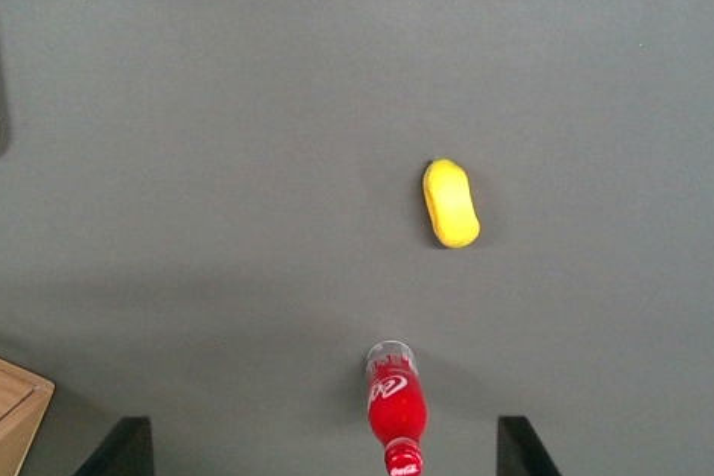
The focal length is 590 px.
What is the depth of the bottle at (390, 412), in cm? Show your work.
Actual size ≈ 5.0 cm
Edges: (368, 413), (425, 411)
Apparent size = √((425 - 368)² + (413 - 411)²) = 57 px
Depth = focal length × actual size / apparent size = 590 × 5.0 / 57 = 51.8 cm
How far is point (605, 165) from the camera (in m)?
0.587
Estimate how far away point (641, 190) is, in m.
0.594
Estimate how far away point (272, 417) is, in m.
0.638
